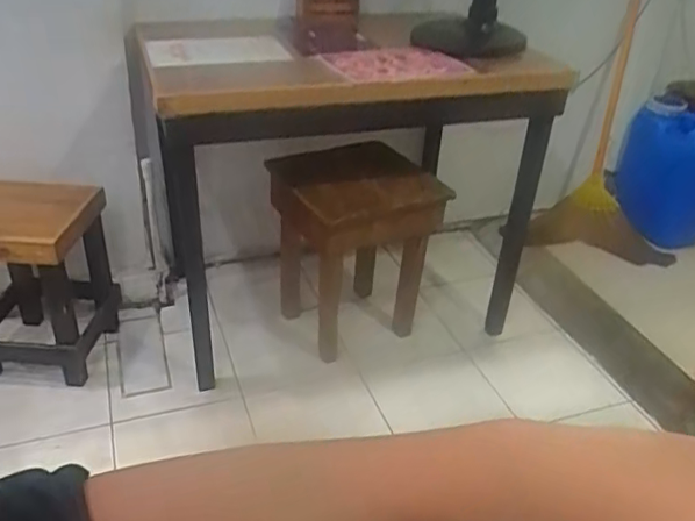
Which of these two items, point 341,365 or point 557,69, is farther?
point 341,365

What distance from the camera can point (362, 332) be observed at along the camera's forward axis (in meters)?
1.762

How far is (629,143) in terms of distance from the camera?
2.134 meters

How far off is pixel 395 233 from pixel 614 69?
3.169 ft

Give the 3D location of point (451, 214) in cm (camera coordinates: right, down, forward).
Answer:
(33.9, -14.9, 215.4)

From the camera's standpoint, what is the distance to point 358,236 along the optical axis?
1.471 meters

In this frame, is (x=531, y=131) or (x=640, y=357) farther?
(x=640, y=357)

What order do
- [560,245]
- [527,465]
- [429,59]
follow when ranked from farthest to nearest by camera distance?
[560,245]
[429,59]
[527,465]

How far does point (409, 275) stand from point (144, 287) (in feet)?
2.385

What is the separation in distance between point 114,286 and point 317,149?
2.117ft

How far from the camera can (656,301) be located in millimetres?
2033

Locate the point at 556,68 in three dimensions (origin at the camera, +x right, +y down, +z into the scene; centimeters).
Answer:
(48.8, -45.0, 154.7)

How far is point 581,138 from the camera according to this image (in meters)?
2.147

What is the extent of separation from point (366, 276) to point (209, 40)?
33.64 inches

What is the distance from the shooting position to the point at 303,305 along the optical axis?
182.0cm

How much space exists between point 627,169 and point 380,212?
106.8 cm

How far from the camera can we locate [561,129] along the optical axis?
2117mm

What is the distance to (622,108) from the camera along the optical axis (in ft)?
6.731

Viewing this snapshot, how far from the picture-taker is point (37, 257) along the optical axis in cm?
132.4

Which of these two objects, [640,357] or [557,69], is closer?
[557,69]

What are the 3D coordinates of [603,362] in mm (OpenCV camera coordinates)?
(688, 273, 1776)

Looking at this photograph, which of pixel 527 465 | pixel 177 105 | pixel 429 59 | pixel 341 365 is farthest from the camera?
pixel 341 365

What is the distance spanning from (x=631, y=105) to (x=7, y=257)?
1810mm
